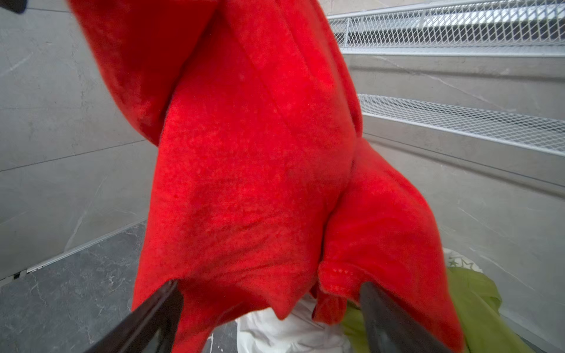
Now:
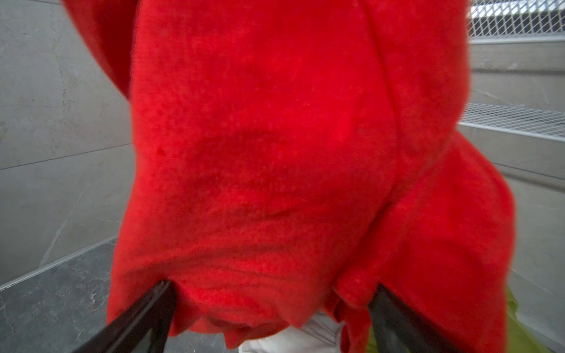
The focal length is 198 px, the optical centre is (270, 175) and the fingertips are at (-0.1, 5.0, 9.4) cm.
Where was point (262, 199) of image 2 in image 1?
[238, 217]
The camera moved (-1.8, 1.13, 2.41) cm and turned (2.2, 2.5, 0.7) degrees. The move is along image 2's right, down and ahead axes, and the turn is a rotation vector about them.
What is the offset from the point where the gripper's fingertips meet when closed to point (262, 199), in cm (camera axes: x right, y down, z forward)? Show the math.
Match in image 1: (238, 217)
Lens distortion: small
Corrected for the turn = (238, 217) rotated by (-2.2, -2.5, -0.7) degrees = (229, 226)
Disparity in x = 229 - 262 = -33 px
Pixels from centre = 229 - 270 = -41 px
Depth = (focal length * move right - pixels from centre * move ahead) / disparity = (198 * (-1.8) - (-41) * 2.41) / (-33) = (-356.4 - (-98.81)) / (-33) = -257.59 / (-33) = 7.8 cm
Right of the camera = (x - centre x) * depth / focal length = (262 - 270) * 7.8 / 198 = -0.3 cm
Down from the camera = (y - centre y) * depth / focal length = (199 - 175) * 7.8 / 198 = 0.9 cm
From the fingertips = (right, down, depth) - fingertips = (-0.3, 0.9, 7.8) - (-0.1, 5.0, 9.4) = (-0.2, -4.1, -1.6) cm
Between the fingers? no
